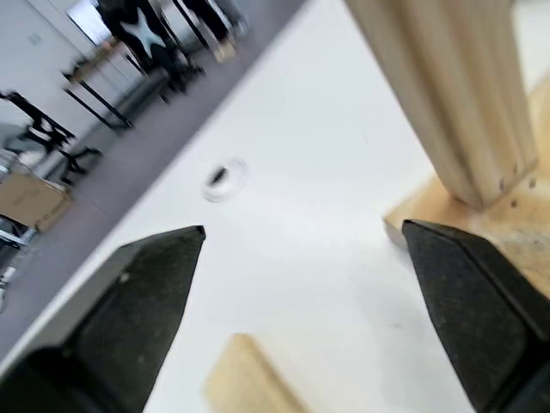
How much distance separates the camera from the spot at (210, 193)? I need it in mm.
About 287 mm
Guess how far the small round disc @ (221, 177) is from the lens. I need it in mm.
About 294 mm
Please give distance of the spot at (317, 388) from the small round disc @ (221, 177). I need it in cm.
About 22.7 cm
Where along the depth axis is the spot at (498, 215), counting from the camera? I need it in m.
About 0.128 m
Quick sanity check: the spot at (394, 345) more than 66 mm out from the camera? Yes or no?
Yes
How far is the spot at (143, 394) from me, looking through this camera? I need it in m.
About 0.062 m
